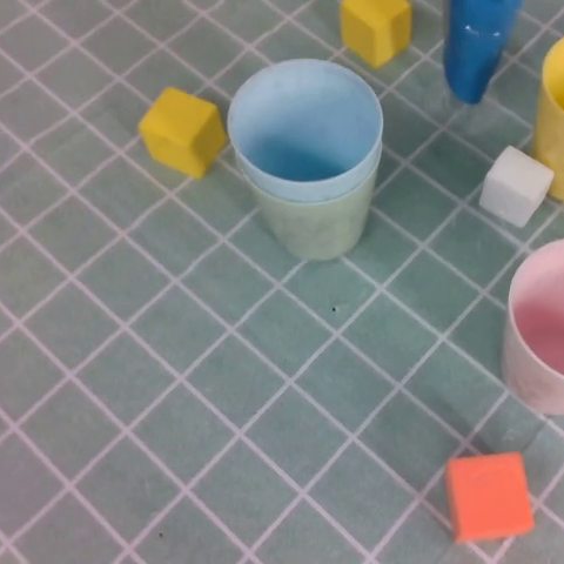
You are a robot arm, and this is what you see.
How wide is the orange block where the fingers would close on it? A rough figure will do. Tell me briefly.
Probably around 0.04 m.

